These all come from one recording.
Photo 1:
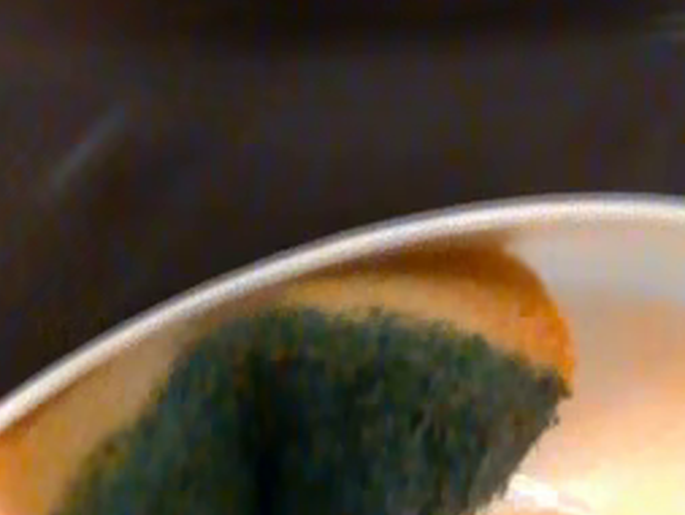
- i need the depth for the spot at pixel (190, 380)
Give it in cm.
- 8.9 cm.
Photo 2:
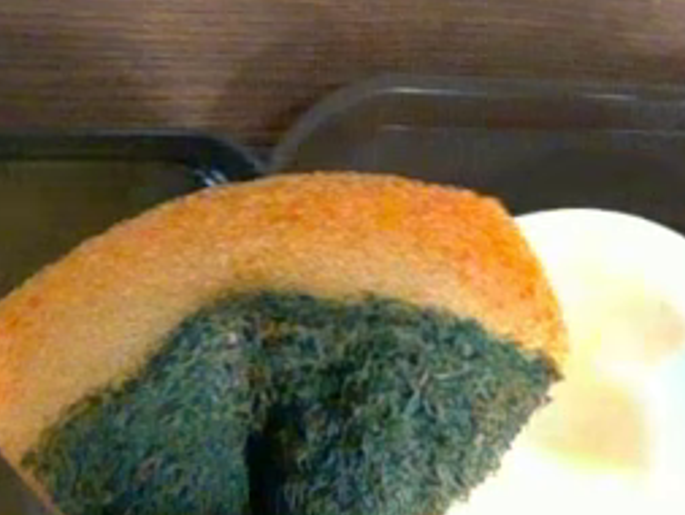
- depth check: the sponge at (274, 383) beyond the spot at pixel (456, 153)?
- No.
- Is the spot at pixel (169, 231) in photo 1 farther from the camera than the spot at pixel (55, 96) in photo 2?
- No.
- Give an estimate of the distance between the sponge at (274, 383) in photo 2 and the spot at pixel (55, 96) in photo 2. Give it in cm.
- 19.6 cm.
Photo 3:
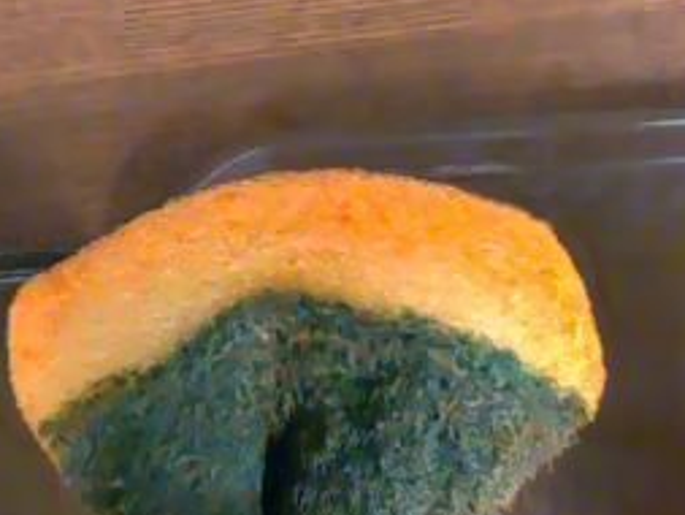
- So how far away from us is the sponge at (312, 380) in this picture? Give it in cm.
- 7.3 cm.
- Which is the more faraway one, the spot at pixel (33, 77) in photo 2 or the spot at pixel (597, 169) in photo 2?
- The spot at pixel (597, 169) in photo 2.
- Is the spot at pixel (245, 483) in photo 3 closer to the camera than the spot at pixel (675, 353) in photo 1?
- Yes.
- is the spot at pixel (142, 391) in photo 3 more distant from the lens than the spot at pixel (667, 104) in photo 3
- No.
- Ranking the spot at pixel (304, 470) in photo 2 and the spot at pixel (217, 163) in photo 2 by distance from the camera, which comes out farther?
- The spot at pixel (217, 163) in photo 2.
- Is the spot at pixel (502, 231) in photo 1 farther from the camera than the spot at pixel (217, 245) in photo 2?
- Yes.
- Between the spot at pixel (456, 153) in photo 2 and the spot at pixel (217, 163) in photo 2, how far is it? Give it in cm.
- 8.0 cm.
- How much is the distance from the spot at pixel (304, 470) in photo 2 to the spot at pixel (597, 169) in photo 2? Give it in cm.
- 25.3 cm.
